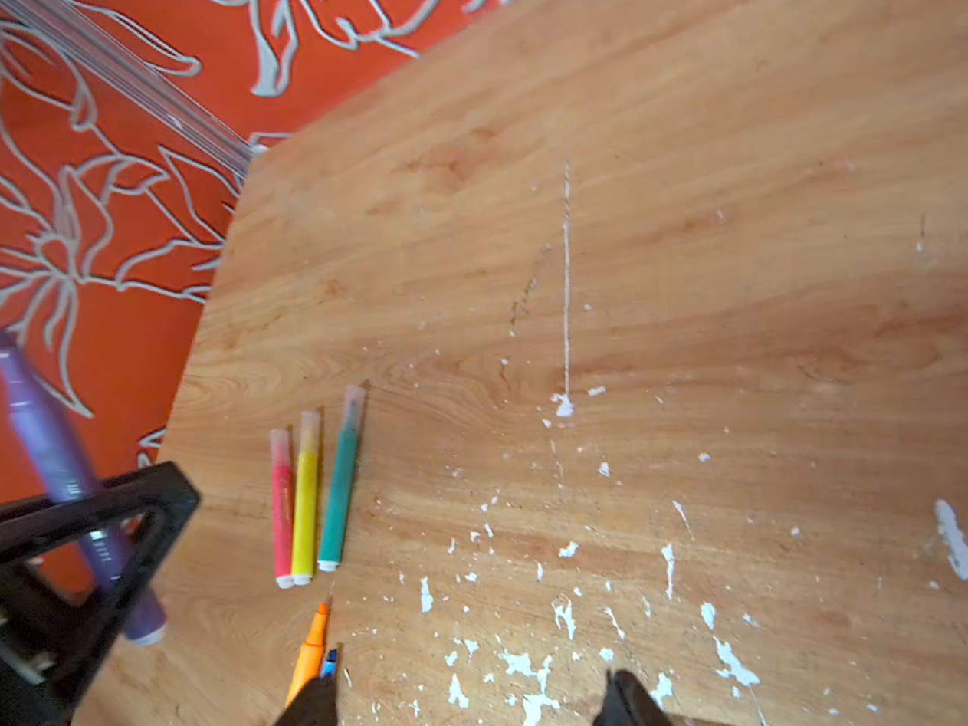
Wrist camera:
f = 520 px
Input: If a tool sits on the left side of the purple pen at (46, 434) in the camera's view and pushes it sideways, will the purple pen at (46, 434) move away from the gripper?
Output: no
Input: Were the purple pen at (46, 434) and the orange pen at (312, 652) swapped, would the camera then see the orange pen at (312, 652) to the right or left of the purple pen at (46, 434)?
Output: left
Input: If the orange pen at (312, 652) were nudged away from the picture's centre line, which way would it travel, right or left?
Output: left
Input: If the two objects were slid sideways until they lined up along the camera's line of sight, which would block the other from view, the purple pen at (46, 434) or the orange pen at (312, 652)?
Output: the purple pen
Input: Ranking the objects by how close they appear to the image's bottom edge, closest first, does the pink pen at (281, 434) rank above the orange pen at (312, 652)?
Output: no
